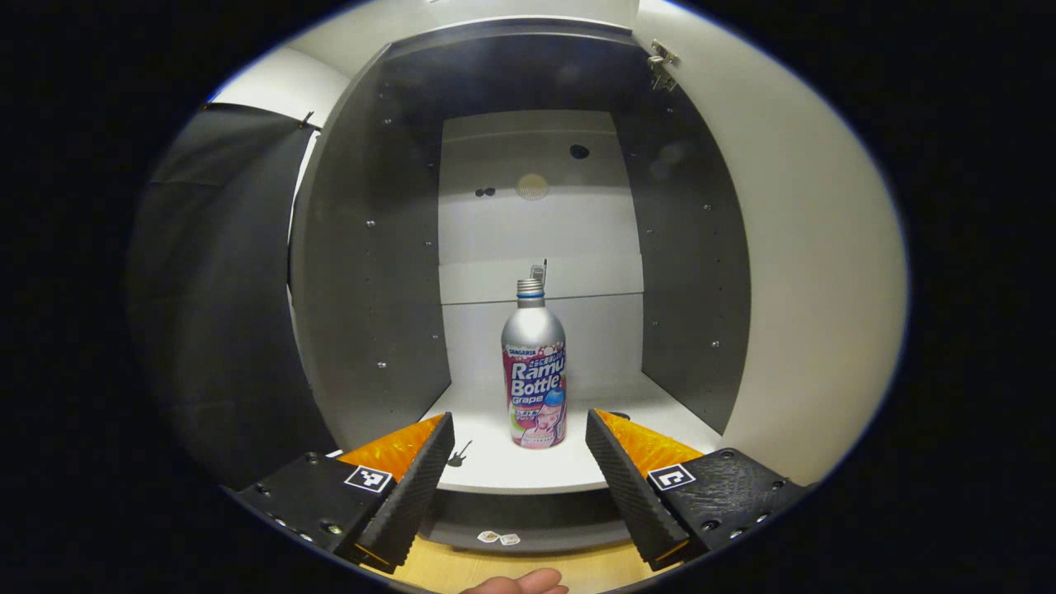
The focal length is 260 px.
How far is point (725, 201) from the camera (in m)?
0.17
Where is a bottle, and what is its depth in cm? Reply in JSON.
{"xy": [534, 370], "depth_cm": 21.6}
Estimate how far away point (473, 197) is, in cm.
39.8
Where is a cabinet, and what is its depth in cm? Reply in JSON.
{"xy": [370, 247], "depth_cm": 21.9}
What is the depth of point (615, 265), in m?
0.39
